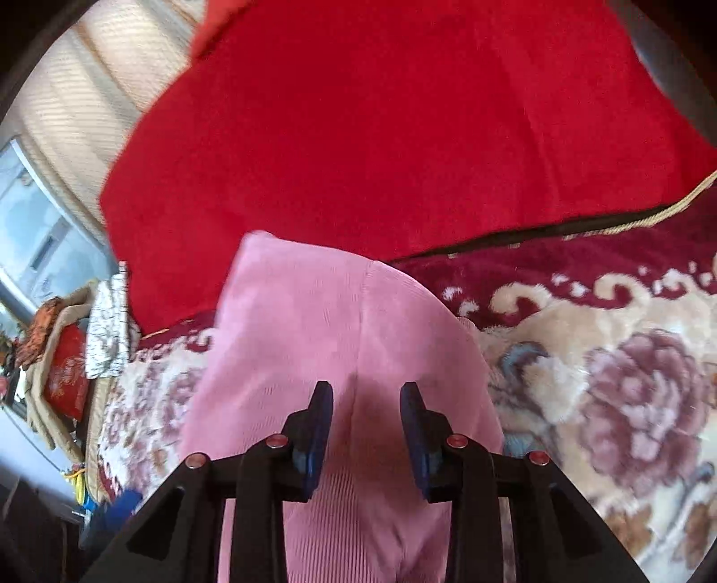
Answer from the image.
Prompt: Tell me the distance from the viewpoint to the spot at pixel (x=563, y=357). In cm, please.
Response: About 16 cm

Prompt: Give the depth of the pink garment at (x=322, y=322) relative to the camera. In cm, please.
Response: About 17 cm

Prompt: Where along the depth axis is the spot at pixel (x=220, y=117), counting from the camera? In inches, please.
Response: About 13 in

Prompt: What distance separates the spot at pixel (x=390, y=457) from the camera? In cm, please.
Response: About 12 cm

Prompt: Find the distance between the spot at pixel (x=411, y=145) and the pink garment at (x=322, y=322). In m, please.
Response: About 0.22 m

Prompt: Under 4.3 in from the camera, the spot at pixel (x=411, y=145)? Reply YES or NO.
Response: NO

